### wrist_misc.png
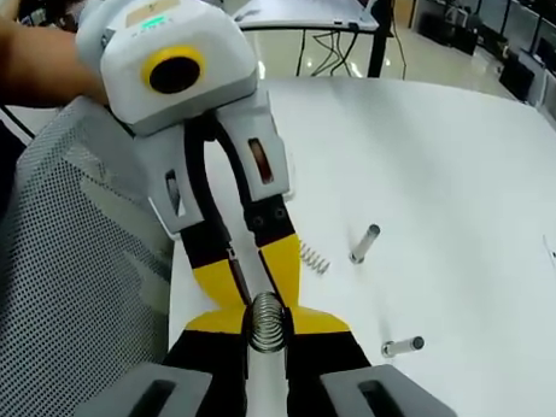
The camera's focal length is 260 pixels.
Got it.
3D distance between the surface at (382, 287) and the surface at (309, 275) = 7.9 cm
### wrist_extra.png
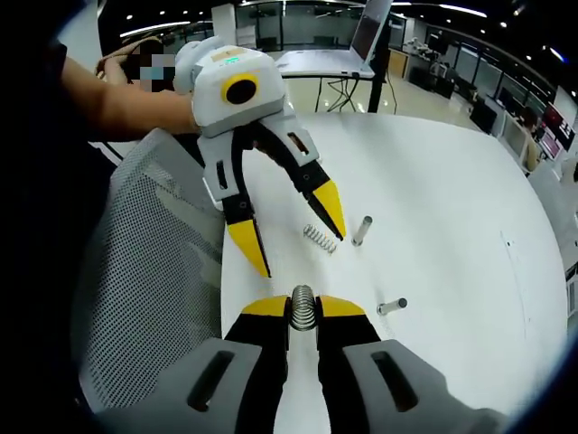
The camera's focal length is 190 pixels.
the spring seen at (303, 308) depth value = 11.0 cm
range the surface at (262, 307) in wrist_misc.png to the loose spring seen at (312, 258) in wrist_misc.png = 14.6 cm
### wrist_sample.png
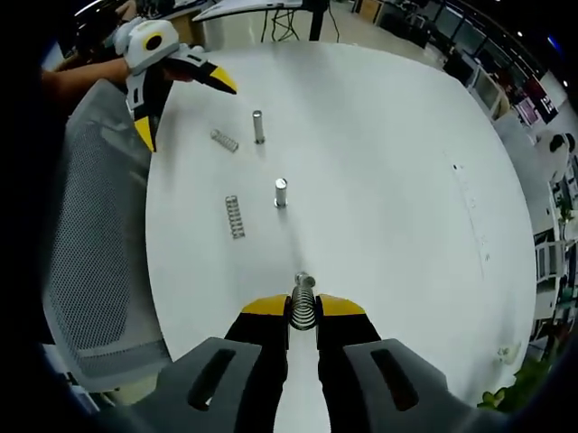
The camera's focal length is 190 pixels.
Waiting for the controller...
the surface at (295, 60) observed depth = 35.9 cm
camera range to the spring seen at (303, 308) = 11.1 cm
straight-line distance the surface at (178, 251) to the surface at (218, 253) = 5.9 cm
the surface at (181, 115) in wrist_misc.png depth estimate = 12.2 cm
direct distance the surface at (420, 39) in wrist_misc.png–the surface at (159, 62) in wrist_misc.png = 517.3 cm
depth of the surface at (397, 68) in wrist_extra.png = 328.2 cm
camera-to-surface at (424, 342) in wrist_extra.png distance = 17.1 cm
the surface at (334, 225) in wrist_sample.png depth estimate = 24.1 cm
